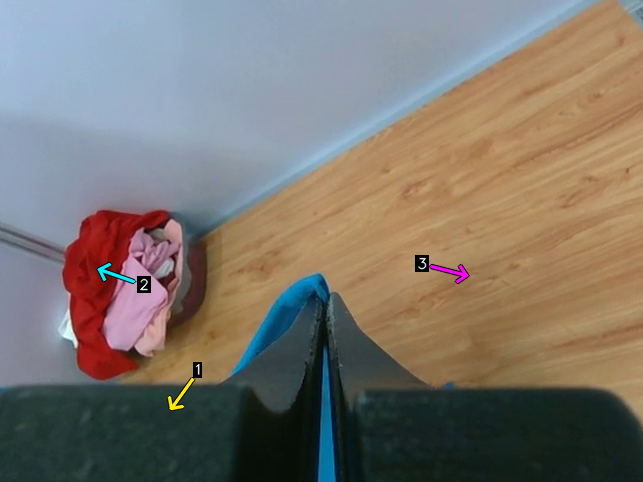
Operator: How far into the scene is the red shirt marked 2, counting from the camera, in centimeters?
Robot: 85.2
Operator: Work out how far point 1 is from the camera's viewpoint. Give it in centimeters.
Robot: 3.4
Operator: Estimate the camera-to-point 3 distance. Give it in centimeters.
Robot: 60.2
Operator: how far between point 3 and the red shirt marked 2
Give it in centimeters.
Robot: 65.2
